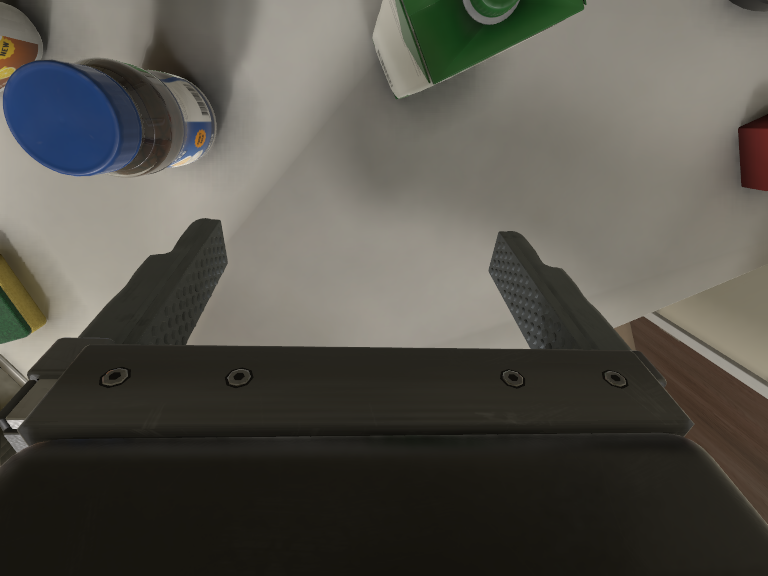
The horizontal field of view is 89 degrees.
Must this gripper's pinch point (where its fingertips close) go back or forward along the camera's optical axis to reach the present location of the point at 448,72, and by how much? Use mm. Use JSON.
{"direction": "forward", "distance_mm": 53}

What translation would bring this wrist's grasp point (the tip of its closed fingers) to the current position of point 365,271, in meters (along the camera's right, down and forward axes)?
(-0.013, -0.002, 0.300)

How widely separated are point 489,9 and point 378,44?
0.17 meters

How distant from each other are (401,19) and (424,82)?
0.03 meters

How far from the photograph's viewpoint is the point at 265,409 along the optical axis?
64 mm

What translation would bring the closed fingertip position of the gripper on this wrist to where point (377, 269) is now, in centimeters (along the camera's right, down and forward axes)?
(0.1, -0.5, 30.0)

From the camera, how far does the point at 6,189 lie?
1.298 ft

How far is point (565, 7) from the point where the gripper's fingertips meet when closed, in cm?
17.5

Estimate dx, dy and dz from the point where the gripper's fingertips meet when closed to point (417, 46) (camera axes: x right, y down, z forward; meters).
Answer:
(0.027, -0.113, 0.047)

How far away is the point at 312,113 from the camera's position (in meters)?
0.39

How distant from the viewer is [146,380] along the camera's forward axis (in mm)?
67

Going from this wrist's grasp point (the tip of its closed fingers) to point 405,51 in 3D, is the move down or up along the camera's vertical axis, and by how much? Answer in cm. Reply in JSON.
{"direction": "up", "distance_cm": 13.0}

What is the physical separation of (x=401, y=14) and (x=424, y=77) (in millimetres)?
33

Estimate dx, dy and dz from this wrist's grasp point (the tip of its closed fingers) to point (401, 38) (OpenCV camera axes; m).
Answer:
(0.019, -0.135, 0.076)

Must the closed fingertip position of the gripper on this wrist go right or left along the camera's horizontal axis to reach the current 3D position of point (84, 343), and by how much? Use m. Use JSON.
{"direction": "left", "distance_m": 0.057}

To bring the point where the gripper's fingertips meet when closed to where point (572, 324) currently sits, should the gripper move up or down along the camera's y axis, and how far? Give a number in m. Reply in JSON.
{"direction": "down", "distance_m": 0.028}

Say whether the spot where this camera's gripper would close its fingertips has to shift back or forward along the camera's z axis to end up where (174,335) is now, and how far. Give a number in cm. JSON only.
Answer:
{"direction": "back", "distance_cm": 5.1}

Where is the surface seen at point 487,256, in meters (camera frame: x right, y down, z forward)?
(0.124, -0.038, 0.468)

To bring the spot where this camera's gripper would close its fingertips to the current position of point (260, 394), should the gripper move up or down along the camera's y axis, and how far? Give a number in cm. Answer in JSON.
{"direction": "down", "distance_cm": 3.5}

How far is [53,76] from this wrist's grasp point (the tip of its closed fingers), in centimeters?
21.6
